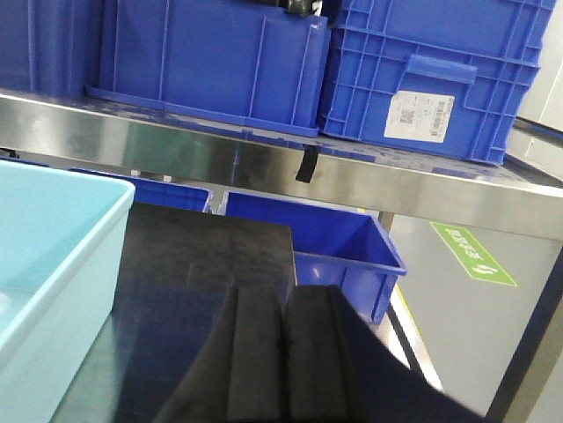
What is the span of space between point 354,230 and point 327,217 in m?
0.10

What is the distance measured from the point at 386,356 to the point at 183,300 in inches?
12.30

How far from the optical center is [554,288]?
0.65m

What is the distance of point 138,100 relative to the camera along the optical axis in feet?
2.16

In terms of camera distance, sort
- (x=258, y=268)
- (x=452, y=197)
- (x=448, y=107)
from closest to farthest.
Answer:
1. (x=258, y=268)
2. (x=452, y=197)
3. (x=448, y=107)

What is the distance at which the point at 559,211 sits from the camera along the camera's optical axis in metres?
0.56

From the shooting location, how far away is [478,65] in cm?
68.9

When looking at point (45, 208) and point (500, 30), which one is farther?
point (500, 30)

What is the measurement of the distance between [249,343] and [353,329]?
2.3 centimetres

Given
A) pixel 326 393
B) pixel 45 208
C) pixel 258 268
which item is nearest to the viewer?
pixel 326 393

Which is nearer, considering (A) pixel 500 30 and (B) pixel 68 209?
(B) pixel 68 209

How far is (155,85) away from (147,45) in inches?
2.29

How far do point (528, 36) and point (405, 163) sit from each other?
29.5cm

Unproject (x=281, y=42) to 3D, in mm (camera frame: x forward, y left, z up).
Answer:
(657, -2, 232)

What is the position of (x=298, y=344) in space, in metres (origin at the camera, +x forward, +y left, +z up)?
(0.089, -0.004, -0.030)

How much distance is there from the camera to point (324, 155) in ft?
1.72

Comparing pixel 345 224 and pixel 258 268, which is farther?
pixel 345 224

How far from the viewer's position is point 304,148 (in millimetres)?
530

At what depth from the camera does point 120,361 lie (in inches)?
11.80

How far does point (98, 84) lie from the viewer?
2.197 feet

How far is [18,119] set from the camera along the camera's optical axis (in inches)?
19.31

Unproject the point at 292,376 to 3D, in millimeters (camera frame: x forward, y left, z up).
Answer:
(80, -2, -33)

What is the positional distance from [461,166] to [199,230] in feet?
1.39
